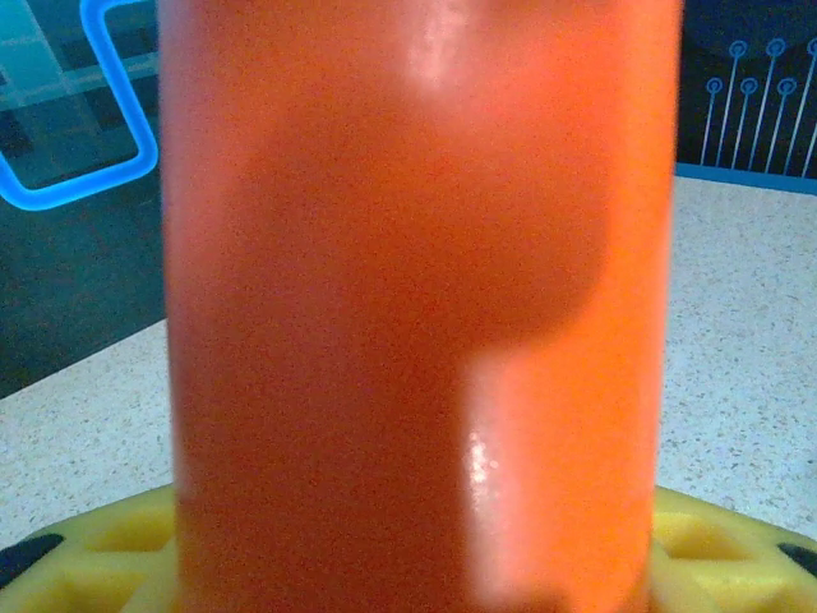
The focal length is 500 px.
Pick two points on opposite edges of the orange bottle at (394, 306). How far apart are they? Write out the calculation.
Real size ≈ 5.0 cm
Edge pixels: (169, 306), (664, 306)
Size in pixels = 664 − 169 = 495 px
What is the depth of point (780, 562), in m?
0.06
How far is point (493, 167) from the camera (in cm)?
4.2
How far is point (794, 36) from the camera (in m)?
0.51
